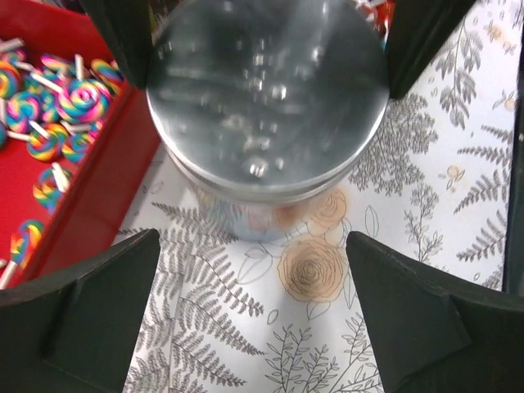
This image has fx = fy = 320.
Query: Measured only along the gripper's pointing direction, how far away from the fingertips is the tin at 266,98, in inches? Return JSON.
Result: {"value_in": 0.4}
